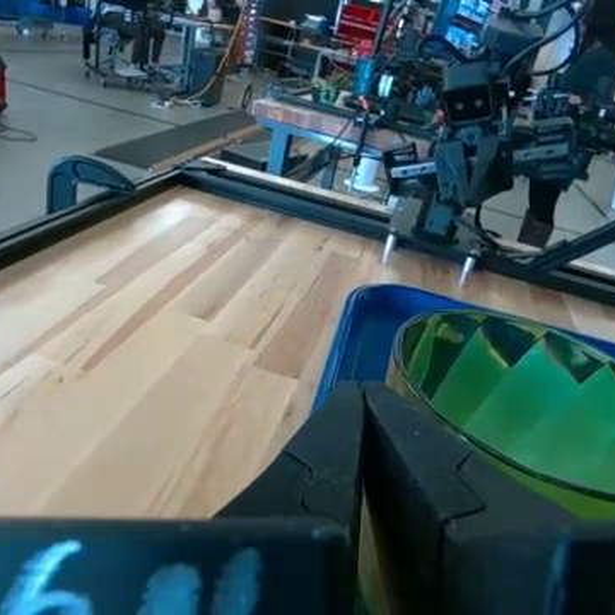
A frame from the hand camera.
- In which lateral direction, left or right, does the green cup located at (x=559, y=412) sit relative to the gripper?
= right
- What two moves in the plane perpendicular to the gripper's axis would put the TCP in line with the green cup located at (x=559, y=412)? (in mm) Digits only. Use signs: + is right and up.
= 74, -42
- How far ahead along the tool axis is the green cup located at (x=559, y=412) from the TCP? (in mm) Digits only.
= 71
